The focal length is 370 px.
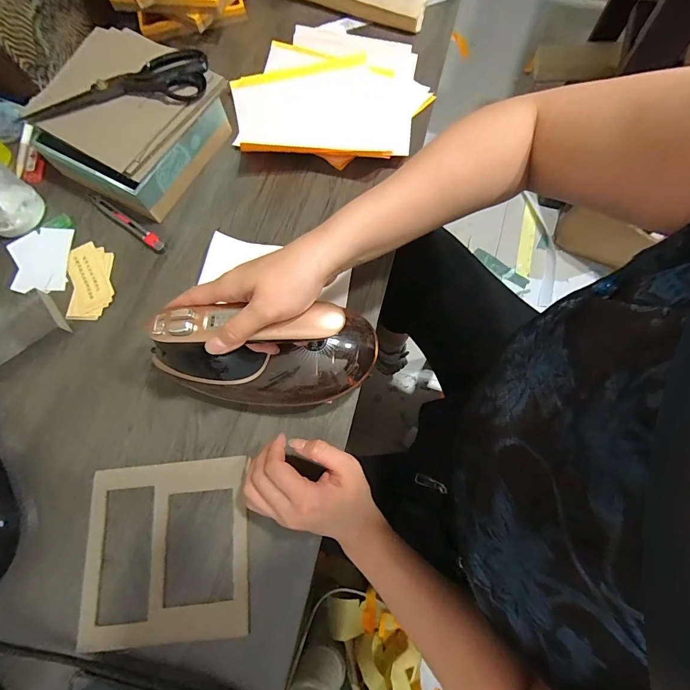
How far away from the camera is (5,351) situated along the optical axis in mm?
429

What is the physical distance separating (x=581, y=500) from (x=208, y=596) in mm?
354

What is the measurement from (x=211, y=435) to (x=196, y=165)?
0.369m

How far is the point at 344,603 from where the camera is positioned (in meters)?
0.749

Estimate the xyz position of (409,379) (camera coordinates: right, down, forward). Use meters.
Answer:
(0.202, 0.110, 1.149)

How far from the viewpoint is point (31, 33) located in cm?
51.2

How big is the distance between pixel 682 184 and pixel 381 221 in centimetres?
19.4

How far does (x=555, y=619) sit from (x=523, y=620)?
0.088ft

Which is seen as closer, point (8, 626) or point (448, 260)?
point (8, 626)

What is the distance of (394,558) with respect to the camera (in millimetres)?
342

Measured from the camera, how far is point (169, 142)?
0.472 m

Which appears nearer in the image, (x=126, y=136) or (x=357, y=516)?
(x=357, y=516)

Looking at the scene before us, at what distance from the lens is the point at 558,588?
214mm

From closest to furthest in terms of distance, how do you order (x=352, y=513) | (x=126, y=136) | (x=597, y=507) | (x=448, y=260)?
(x=597, y=507), (x=352, y=513), (x=126, y=136), (x=448, y=260)

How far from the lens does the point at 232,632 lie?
0.353m

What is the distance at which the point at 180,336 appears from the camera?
1.039ft

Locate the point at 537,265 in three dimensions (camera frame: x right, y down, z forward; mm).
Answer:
(651, -269, 1232)

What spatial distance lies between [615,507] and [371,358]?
9.59 inches

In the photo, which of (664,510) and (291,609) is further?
(291,609)

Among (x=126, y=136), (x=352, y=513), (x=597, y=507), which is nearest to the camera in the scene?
(x=597, y=507)

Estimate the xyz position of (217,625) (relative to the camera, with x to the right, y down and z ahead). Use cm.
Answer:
(-12.5, 27.5, 35.7)

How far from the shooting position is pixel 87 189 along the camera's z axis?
520 millimetres

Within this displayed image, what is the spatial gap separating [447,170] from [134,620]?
51.3 cm
